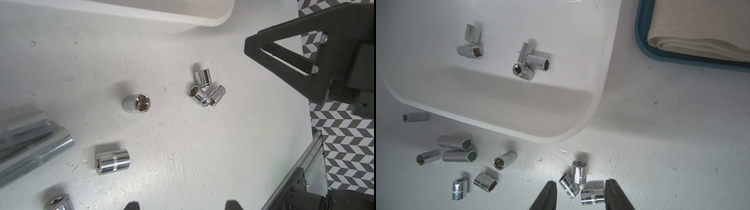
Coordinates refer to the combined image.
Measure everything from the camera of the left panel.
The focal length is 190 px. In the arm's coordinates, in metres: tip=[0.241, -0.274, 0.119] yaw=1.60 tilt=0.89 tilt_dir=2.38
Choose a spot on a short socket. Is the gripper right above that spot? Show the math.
Short socket: at (112, 162)
Going straight down, the gripper lands at: (104, 168)
Offset right in the image ≈ 0.006 m
Offset up in the image ≈ 0.004 m
Image right, in the arm's axes = (cos(yaw), sin(yaw)) = (cos(1.60), sin(1.60)) = (-0.029, 1.000)
Image up, in the arm's axes = (-sin(yaw), cos(yaw)) = (-1.000, -0.029)
Move = offset right × image right + offset up × image up = 0.006 × (-0.029, 1.000) + 0.004 × (-1.000, -0.029) = (-0.004, 0.006) m
Goal = tip + move = (0.241, -0.274) + (-0.004, 0.006) = (0.237, -0.268) m
Length of the move = √((-0.004)² + 0.006²) = 0.007 m
Lined up (within 0.02 m)? 0.007 < 0.02, so yes
